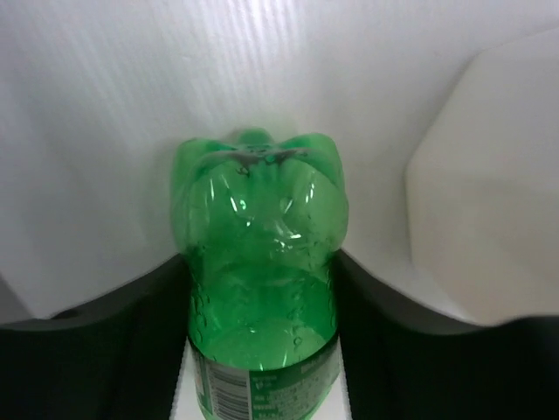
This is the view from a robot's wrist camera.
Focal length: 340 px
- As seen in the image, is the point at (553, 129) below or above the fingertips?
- In the image, the point at (553, 129) is above the fingertips.
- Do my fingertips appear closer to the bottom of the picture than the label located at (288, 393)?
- No.
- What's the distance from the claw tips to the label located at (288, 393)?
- My estimate: 2.2 inches.
